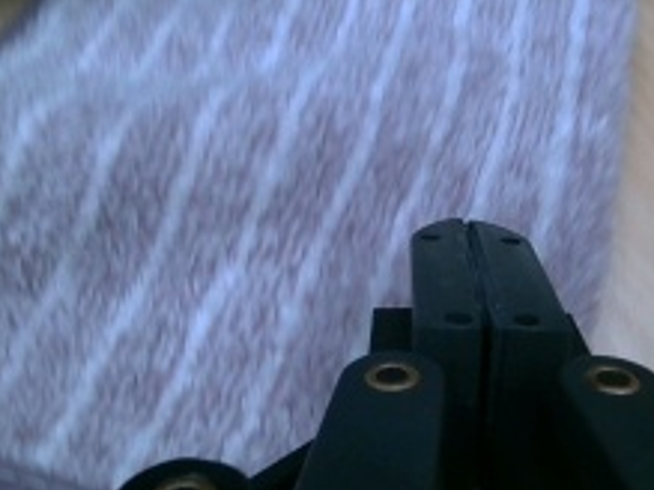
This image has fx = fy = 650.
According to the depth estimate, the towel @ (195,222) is 0.126 m from the camera.
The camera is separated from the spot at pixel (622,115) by 0.137 m.
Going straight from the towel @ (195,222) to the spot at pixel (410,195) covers 0.041 m.
